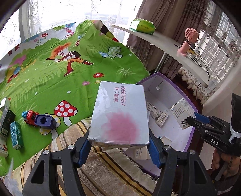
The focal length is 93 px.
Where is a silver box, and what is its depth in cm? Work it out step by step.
Location: (120, 114)
Edges: (92, 114), (147, 119)
Apparent size = √((147 − 92)² + (119 − 114)²) = 55 px
Actual size ≈ 6.4 cm
Depth = focal length × actual size ÷ apparent size = 93 × 6.4 ÷ 55 = 10.8 cm
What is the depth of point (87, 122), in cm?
18.0
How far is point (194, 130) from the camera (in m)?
0.221
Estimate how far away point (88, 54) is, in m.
0.322
